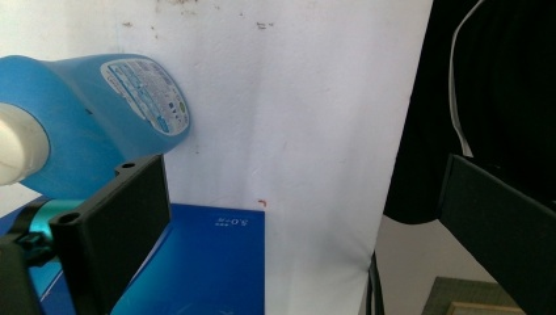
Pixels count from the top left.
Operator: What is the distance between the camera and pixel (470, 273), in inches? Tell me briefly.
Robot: The camera is 48.5 in from pixel (470, 273).
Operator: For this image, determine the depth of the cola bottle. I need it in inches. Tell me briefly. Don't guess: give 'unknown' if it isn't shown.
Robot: unknown
